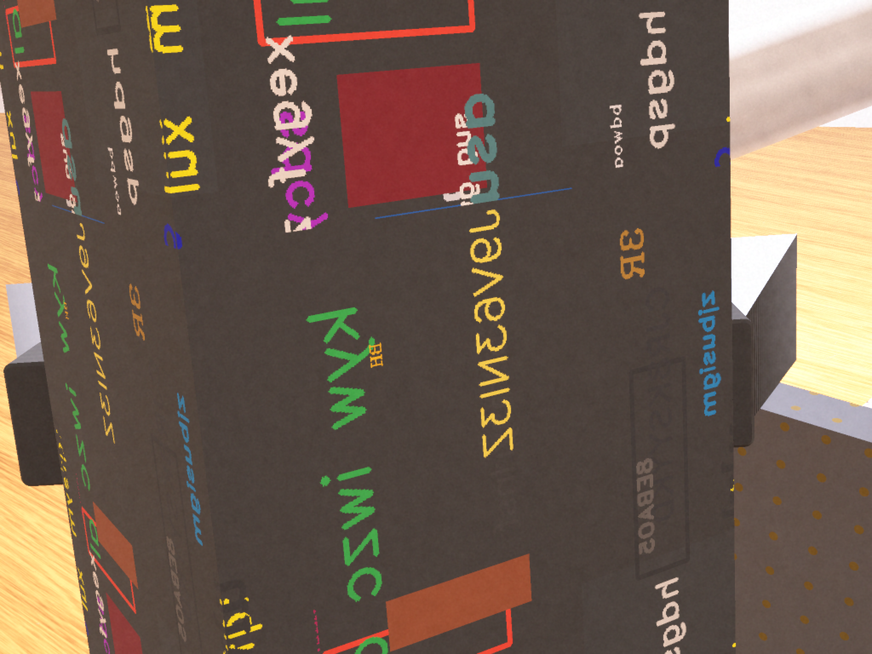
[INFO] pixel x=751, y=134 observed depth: 406mm
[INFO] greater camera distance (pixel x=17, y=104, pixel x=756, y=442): pixel x=756, y=442
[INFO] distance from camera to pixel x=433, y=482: 122mm
